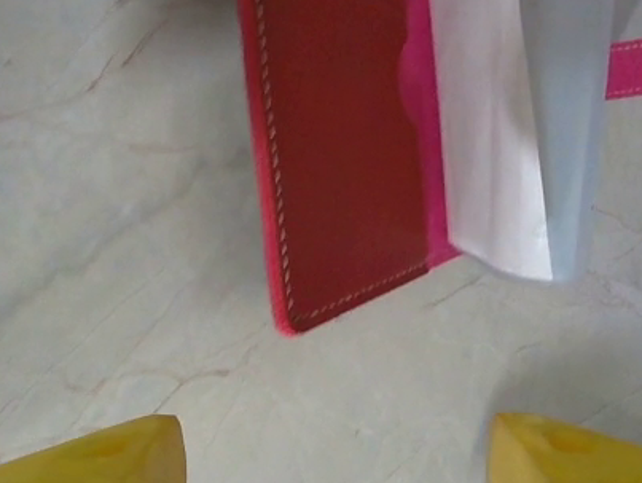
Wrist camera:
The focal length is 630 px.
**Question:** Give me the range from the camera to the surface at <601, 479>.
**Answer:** Close to 2.8 inches.

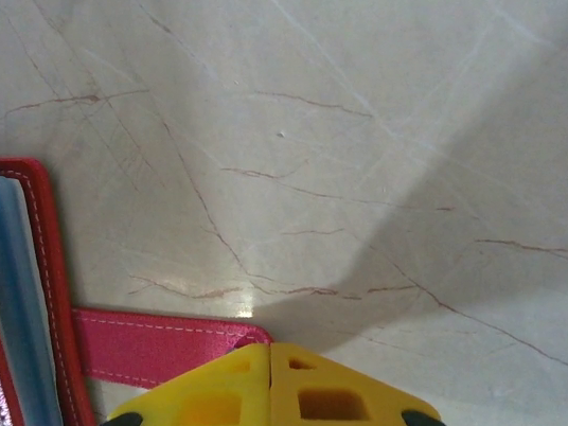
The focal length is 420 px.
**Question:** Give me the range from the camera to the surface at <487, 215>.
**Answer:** Close to 3.2 inches.

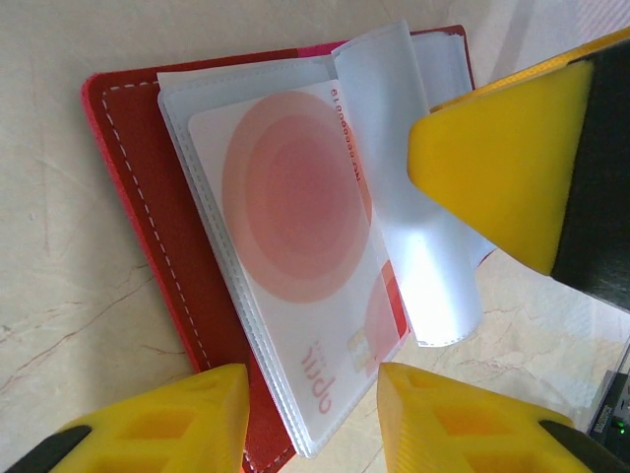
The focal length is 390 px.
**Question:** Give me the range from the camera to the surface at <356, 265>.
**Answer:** Close to 4.4 inches.

